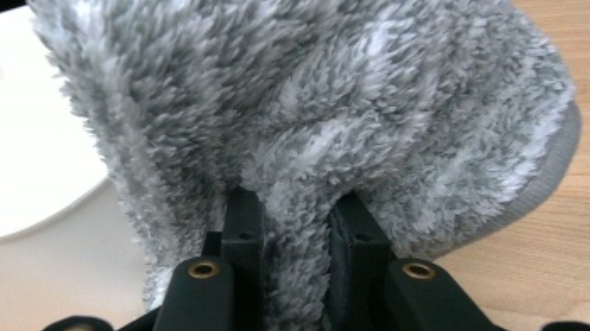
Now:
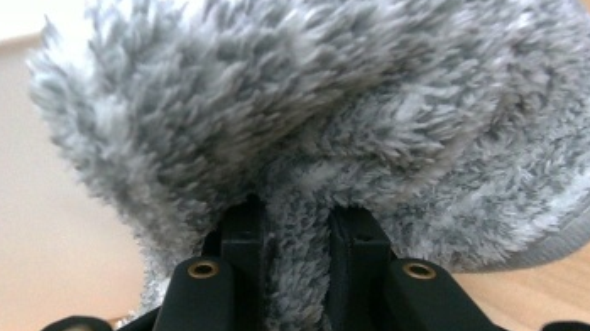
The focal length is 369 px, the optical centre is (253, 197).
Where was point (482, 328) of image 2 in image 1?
on the gripper
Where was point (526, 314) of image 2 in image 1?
hidden
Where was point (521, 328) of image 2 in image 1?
hidden
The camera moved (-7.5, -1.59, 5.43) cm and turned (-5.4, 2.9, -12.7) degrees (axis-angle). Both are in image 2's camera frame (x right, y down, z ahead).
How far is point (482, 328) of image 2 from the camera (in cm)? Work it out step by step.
In image 1: it moves with the camera, so can't triangulate
Estimated depth ≈ 5.6 cm
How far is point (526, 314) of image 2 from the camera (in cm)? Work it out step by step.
In image 1: hidden, so can't triangulate
Estimated depth ≈ 16.5 cm
